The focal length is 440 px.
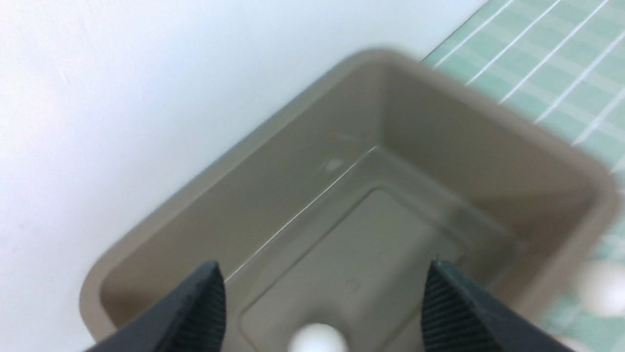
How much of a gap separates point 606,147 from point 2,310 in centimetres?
47.1

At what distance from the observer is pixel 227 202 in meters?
0.324

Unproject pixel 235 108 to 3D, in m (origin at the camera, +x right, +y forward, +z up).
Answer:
(-0.057, 0.318, 0.053)

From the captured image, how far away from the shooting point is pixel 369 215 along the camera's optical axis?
37.9cm

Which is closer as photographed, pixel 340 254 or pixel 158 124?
pixel 158 124

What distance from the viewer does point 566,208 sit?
1.027 feet

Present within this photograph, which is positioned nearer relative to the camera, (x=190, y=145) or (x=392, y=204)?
(x=190, y=145)

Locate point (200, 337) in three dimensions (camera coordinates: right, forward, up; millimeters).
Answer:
(-24, 96, -34)

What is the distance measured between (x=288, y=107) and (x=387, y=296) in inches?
6.40

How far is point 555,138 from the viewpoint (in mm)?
299

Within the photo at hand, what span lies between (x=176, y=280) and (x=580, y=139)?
1.188ft

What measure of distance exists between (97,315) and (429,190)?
0.271 meters

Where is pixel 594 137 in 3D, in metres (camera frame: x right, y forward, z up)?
(0.249, 0.394, 0.039)

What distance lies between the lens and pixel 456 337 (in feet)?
0.313

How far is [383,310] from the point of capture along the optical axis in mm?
332

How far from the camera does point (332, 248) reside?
0.367 metres

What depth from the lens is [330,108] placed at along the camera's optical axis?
359mm

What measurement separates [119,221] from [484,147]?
0.272 meters

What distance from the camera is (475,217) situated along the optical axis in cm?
36.7

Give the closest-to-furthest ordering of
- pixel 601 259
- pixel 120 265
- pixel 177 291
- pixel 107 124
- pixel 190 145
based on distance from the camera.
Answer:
pixel 177 291, pixel 107 124, pixel 120 265, pixel 190 145, pixel 601 259

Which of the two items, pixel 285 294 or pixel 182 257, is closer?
pixel 182 257

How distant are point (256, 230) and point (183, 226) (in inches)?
3.18

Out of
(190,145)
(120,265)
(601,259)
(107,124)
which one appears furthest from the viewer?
(601,259)
